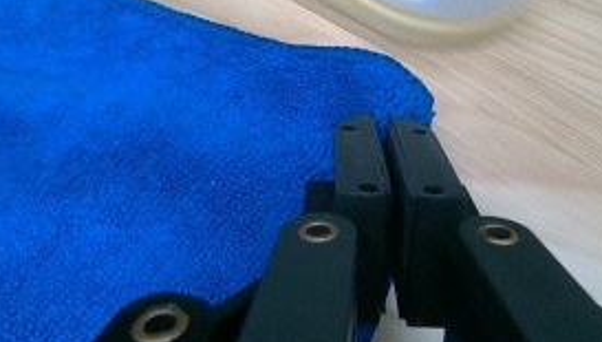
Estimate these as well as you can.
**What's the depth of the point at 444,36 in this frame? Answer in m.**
0.151 meters, roughly.

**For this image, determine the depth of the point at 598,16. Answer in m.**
Depth: 0.162 meters.

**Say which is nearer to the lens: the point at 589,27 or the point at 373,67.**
The point at 373,67 is closer to the camera.

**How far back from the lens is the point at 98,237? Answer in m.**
About 0.108 meters.

